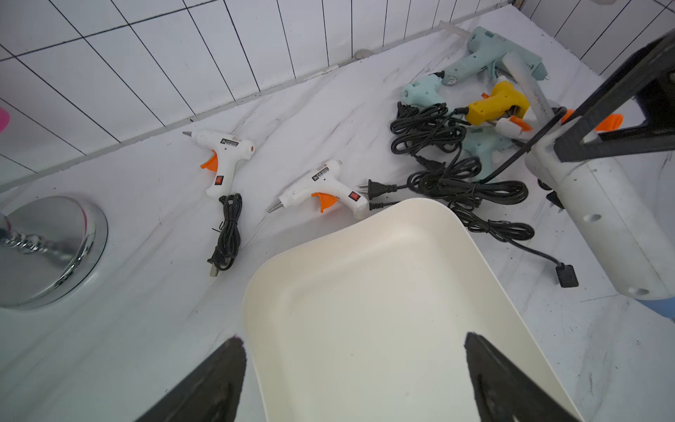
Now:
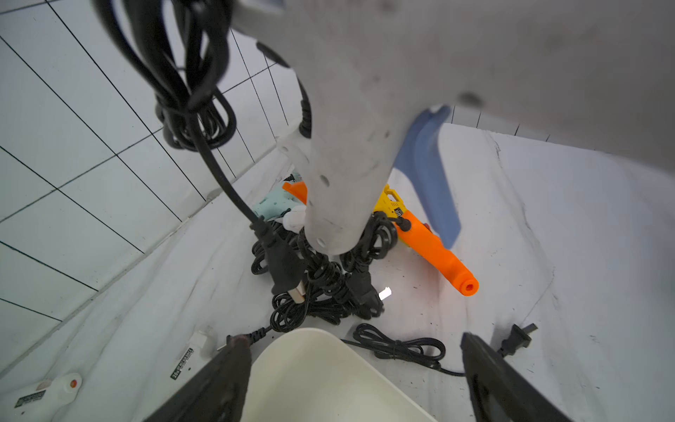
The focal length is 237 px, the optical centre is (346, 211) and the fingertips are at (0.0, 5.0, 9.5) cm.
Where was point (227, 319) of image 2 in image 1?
[356, 166]
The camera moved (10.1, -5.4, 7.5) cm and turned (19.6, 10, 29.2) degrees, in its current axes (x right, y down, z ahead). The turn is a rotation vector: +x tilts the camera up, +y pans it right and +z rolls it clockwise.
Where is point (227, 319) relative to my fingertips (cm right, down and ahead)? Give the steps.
Same point in image 1: (356, 166)
Lens distortion: small
With the camera's turn undone = (356, 166) rotated by (-19.6, -10, -29.2) degrees = (313, 256)
Disparity in x = 313 - 227 = 86 px
Pixels from centre = 313 - 346 = -33 px
Depth = (focal length * move right - pixels from centre * move ahead) / disparity = (237 * 10.1 - (-33) * 7.5) / 86 = (2393.7 - (-247.5)) / 86 = 2641.2 / 86 = 30.7 cm
Right of the camera ≈ -15.5 cm
Down from the camera ≈ 13.2 cm
From the fingertips = (right, down, depth) - fingertips = (-15.5, 13.2, 30.7) - (0.0, 5.0, 9.5) = (-15.5, 8.2, 21.2) cm
Would closing now pinch that exact spot? no
